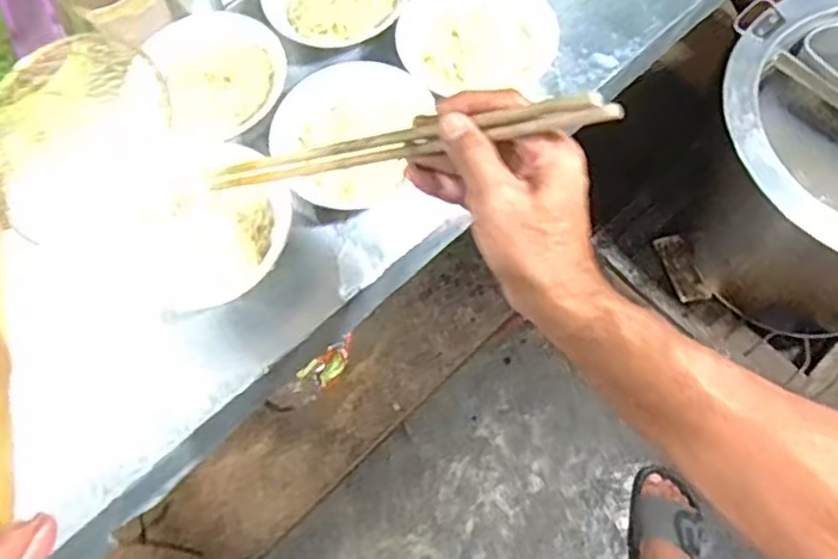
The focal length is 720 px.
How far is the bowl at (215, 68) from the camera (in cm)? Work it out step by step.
Opposite edges: (143, 50), (284, 50)
Physical size ≈ 14.4 cm
Apparent size = 284 − 143 = 141 px
Depth = focal length × physical size ÷ apparent size = 720 × 14.4 ÷ 141 = 73.5 cm
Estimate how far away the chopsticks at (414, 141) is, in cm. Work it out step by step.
Opposite edges: (205, 180), (613, 104)
Physical size ≈ 28.5 cm
Apparent size = √((613 − 205)² + (180 − 104)²) = 415 px
Depth = focal length × physical size ÷ apparent size = 720 × 28.5 ÷ 415 = 49.4 cm
